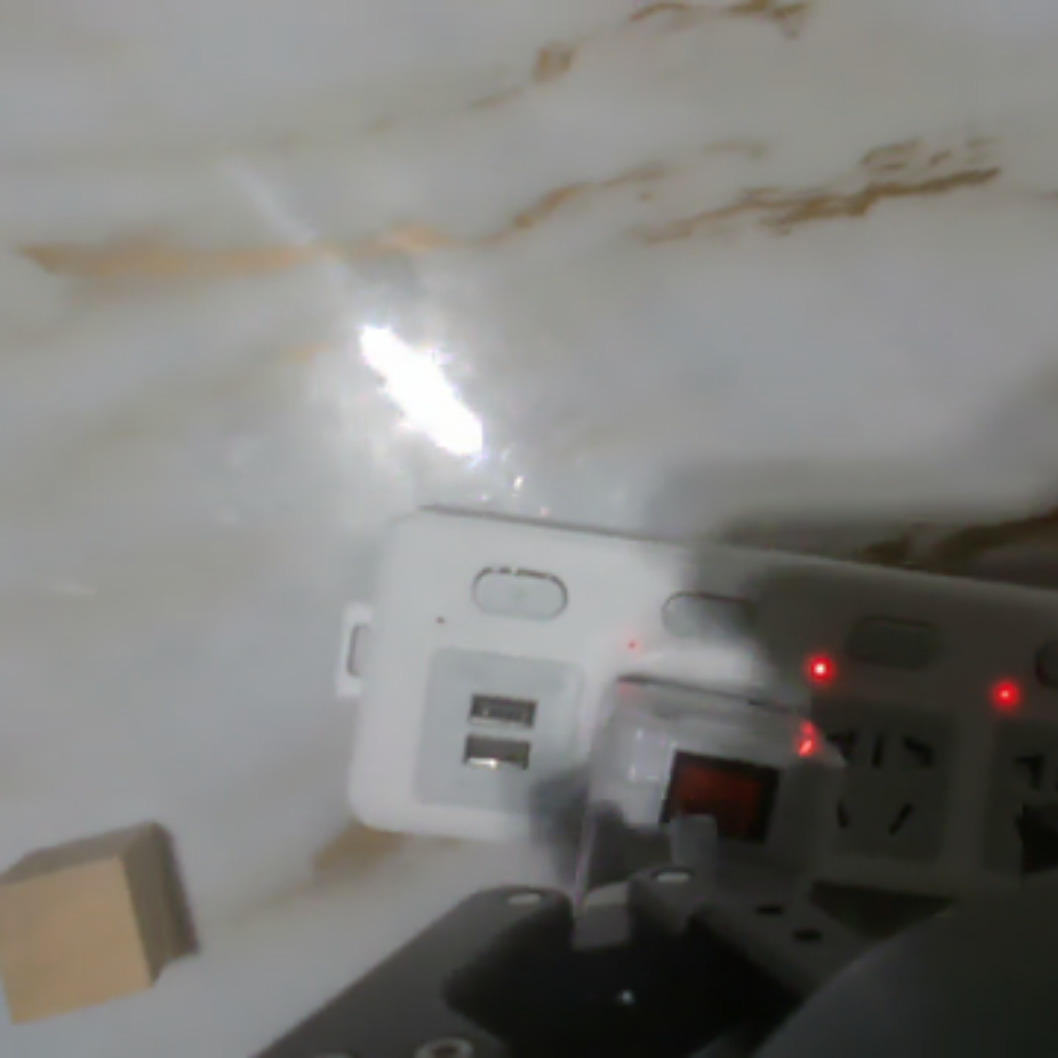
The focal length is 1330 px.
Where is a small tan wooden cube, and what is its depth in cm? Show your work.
Pixel: (83, 909)
Edge pixels: (69, 845), (107, 996)
Apparent size = √((107 - 69)² + (996 - 845)²) = 156 px
Actual size ≈ 3.4 cm
Depth = focal length × actual size / apparent size = 1330 × 3.4 / 156 = 29.0 cm
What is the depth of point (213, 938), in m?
0.315
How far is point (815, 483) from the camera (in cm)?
32.3
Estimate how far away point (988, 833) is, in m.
0.296
